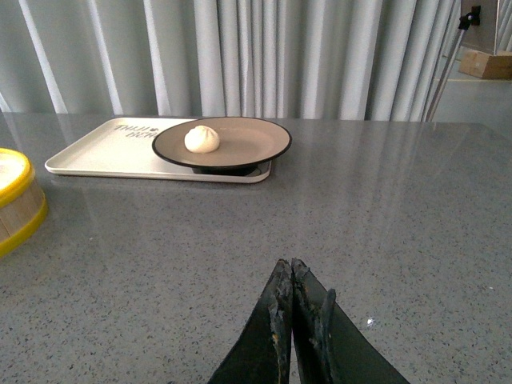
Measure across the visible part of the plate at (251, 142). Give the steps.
Actual size ≈ 21.5 cm
Opposite edges: (153, 146), (291, 140)
Size in the image = √((291 - 153)² + (146 - 140)²) = 138 px
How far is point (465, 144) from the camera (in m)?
0.622
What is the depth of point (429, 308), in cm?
28.8
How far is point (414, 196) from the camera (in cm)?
45.7
